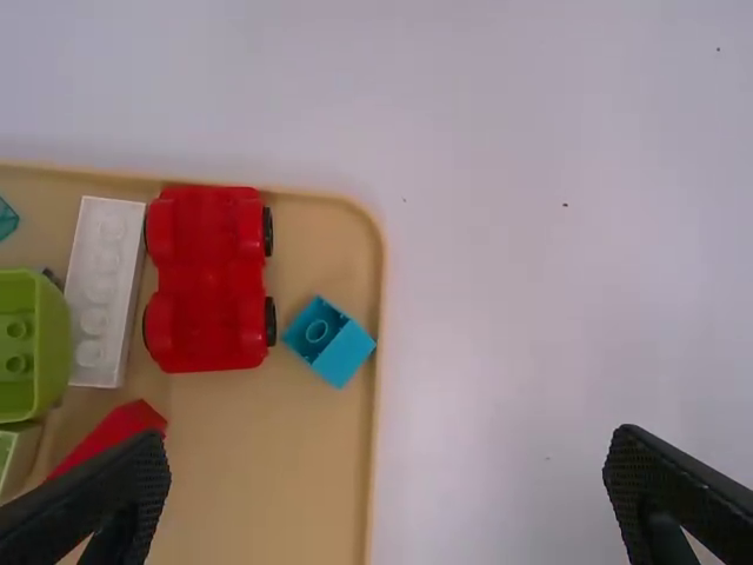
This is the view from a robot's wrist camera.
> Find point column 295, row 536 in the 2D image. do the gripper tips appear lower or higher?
Higher
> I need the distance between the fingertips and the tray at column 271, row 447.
Around 17.7 cm
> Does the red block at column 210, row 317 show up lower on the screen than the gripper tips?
No
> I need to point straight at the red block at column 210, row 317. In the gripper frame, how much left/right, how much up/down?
8.9 cm left, 4.2 cm down
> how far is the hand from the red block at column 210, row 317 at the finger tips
Around 16.3 cm
